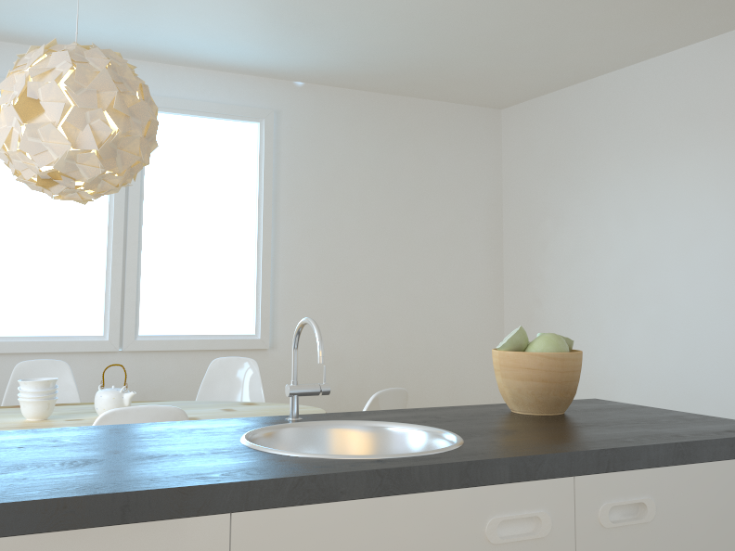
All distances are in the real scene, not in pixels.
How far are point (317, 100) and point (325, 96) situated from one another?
7 cm

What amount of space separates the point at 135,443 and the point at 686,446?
0.99m

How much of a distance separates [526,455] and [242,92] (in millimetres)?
4387

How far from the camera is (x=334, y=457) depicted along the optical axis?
4.35 feet

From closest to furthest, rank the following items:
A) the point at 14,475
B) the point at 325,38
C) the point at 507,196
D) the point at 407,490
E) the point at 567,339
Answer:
the point at 14,475, the point at 407,490, the point at 567,339, the point at 325,38, the point at 507,196

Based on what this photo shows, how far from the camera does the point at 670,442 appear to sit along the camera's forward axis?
1522 millimetres

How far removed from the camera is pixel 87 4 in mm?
4067

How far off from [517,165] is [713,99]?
1767 mm

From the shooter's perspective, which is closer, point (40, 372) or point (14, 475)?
point (14, 475)

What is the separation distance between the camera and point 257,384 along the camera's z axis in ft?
14.6

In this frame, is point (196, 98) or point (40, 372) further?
point (196, 98)

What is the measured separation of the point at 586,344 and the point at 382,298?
4.59ft

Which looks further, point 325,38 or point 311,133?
point 311,133

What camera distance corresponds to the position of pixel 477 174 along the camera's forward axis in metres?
6.20

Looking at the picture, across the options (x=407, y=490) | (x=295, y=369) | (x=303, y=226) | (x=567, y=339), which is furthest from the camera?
(x=303, y=226)

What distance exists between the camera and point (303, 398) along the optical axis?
5494 millimetres

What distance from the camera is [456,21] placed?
433 centimetres

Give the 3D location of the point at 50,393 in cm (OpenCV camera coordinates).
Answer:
(-125, 46, 325)

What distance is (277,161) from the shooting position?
215 inches

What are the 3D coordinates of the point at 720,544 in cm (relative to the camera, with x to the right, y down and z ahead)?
(65, 49, 157)

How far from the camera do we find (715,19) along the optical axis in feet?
14.1

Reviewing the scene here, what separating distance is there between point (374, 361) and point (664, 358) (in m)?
1.90

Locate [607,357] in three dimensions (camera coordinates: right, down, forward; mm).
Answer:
(1521, 516, 5305)
